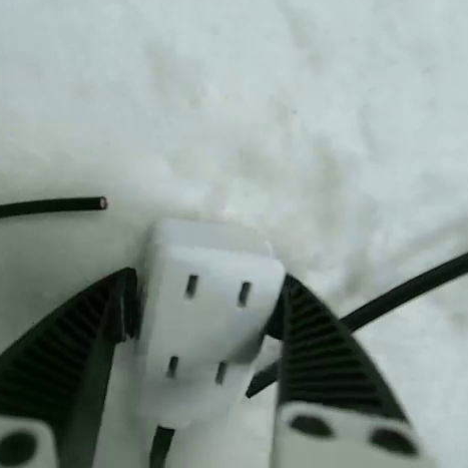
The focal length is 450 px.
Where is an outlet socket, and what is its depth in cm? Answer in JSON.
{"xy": [207, 338], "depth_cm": 11.7}
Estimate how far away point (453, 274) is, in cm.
12.7
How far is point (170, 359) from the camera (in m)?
0.122
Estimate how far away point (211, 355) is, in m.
0.119
